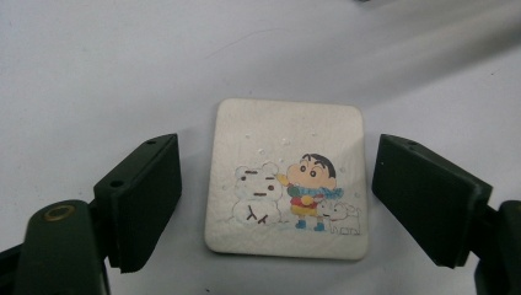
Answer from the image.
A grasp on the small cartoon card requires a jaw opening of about 5.9 cm.
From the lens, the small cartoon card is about 10.0 cm away.
